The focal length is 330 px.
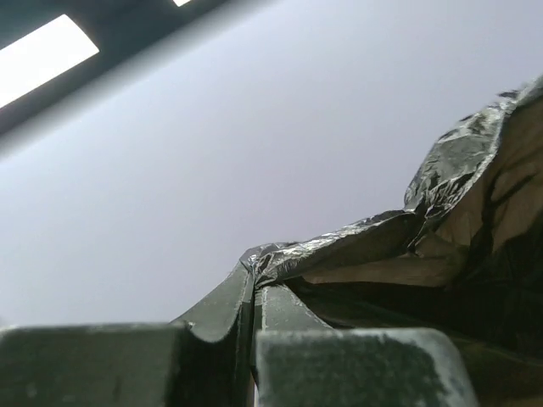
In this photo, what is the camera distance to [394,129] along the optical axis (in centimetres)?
52.4

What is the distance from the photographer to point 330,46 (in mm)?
533

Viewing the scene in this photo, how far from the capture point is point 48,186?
52.6cm

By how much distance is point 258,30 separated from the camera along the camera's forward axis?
54.7 centimetres

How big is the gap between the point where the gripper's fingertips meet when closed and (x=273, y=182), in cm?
36.0

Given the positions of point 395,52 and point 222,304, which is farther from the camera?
point 395,52

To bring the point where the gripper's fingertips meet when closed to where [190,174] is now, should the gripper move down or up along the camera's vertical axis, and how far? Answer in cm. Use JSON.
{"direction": "up", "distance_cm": 7.4}

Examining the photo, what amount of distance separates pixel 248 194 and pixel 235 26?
0.289 m

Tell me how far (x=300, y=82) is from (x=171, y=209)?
0.928 feet

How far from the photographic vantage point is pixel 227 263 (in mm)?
485

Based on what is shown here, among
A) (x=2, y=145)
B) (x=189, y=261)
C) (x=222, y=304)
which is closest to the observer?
(x=222, y=304)

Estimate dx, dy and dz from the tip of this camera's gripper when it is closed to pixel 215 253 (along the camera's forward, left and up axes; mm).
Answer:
(342, 83, -45)

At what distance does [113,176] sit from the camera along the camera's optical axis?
1.700 feet

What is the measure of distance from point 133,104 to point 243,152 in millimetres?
201

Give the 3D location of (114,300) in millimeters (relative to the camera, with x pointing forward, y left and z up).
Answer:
(490, 242, -141)

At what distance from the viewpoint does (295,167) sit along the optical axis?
0.505 meters

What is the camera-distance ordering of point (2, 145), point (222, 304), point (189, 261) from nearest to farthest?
point (222, 304) → point (189, 261) → point (2, 145)

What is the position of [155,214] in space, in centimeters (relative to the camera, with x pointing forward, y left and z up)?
(50.5, 18.5, -1.3)

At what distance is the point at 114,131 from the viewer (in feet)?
1.740

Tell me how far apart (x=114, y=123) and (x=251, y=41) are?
0.856 feet

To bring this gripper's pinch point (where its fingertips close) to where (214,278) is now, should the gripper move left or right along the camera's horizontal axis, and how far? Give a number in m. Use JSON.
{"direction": "left", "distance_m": 0.083}

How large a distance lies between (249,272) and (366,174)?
426 mm

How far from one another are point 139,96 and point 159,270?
0.284m

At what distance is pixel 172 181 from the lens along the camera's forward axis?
51.1 centimetres

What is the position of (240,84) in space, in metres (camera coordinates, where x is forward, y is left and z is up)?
(0.527, 0.058, 0.195)

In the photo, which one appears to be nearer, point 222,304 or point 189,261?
point 222,304
